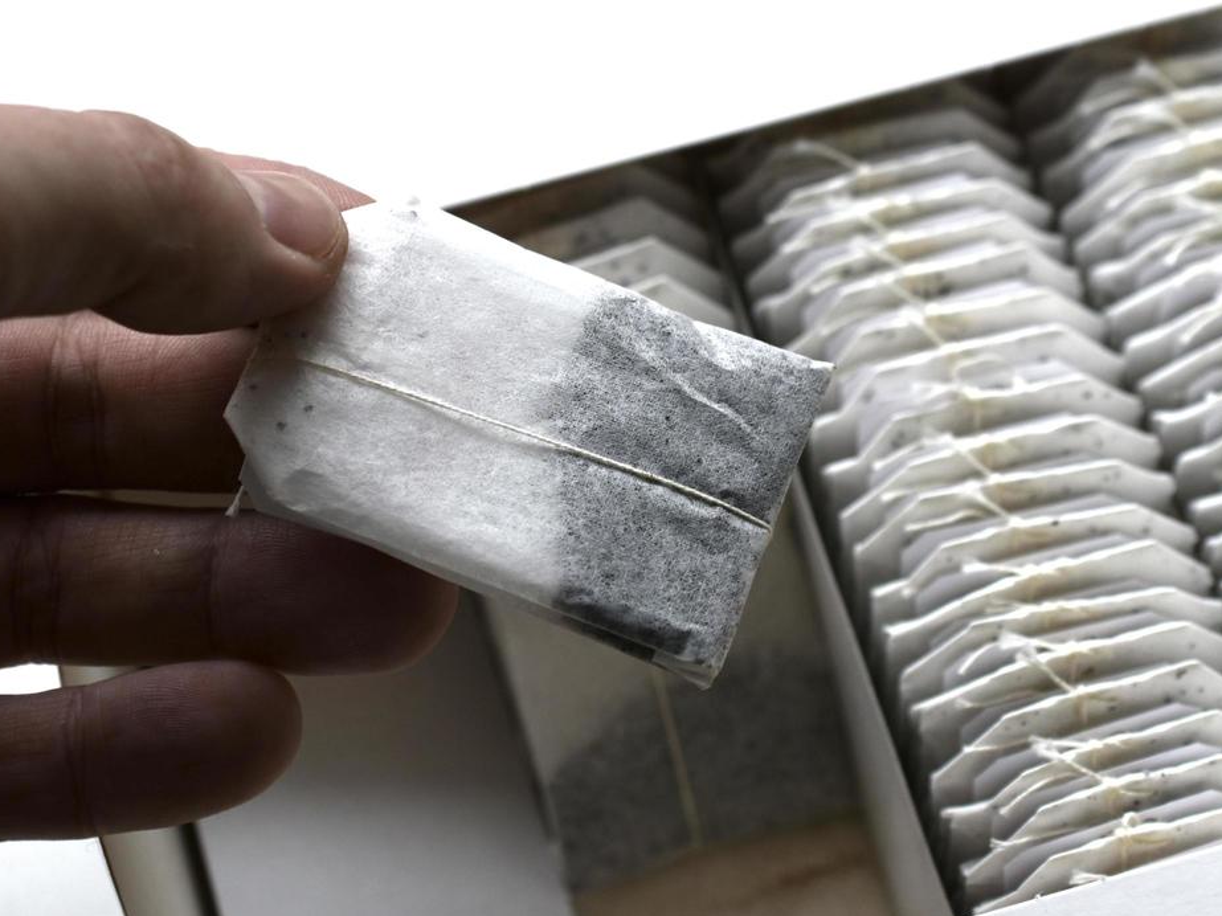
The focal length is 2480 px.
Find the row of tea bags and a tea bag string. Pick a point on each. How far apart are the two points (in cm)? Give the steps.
Row of tea bags: at (1000, 511), depth ≈ 33.0 cm
Tea bag string: at (538, 437), depth ≈ 26.2 cm
Gap in the image plane ≈ 6.0 cm
Depth gap = 33.0 − 26.2 = 6.8 cm
Straight-line distance = √(gap in the image plane² + depth gap²) = √(6.0² + 6.8²) = 9.1 cm
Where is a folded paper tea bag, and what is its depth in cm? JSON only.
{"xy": [530, 432], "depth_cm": 26.2}
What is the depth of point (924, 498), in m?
0.329
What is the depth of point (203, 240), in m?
0.251
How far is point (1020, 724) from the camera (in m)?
0.318
